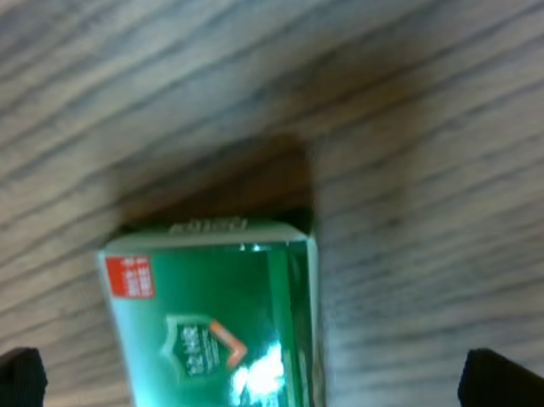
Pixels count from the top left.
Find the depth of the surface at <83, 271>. 13.6 centimetres
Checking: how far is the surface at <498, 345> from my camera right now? 13.9 centimetres
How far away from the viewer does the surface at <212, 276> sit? 10.4 centimetres
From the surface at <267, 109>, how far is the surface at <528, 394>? 8.4 centimetres
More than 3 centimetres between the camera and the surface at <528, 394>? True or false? true
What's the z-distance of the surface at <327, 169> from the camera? 12.2 centimetres
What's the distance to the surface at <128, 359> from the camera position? 11.5 centimetres
